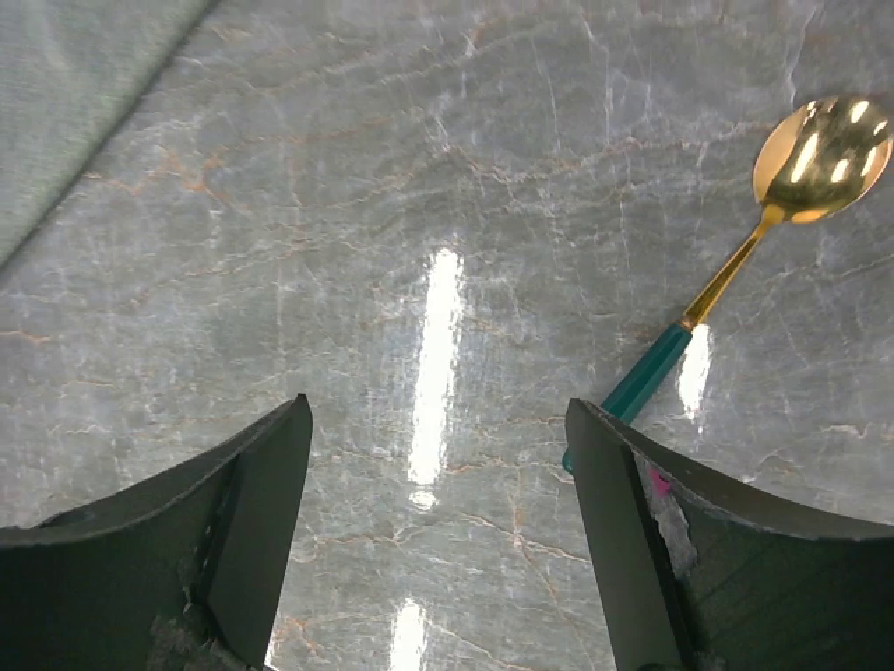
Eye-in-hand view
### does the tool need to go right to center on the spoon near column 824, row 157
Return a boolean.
true

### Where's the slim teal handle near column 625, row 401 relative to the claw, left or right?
right

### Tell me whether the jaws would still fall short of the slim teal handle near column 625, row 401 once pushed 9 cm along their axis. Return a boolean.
false

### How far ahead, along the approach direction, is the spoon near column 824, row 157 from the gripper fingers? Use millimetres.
92

